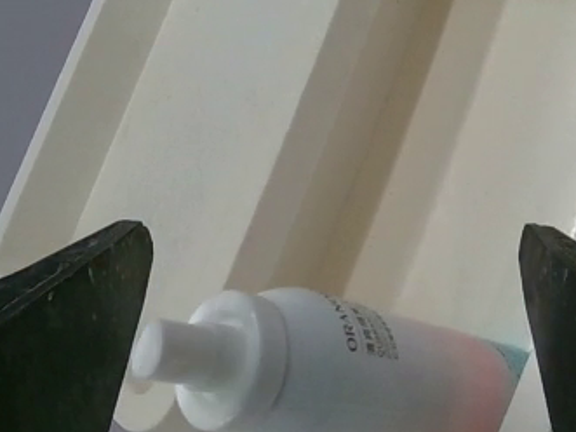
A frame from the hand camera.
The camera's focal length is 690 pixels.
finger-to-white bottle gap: 4 centimeters
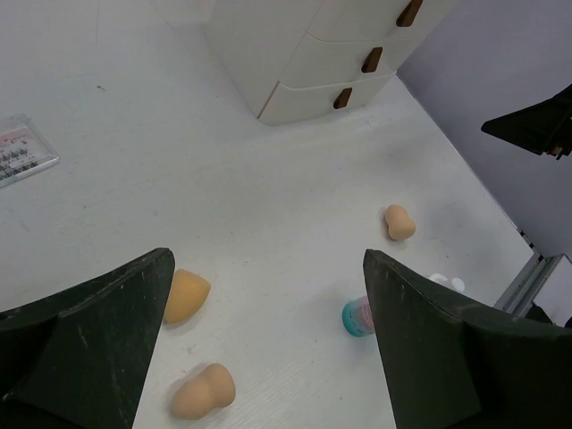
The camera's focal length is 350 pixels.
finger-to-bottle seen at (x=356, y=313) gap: 29 centimeters
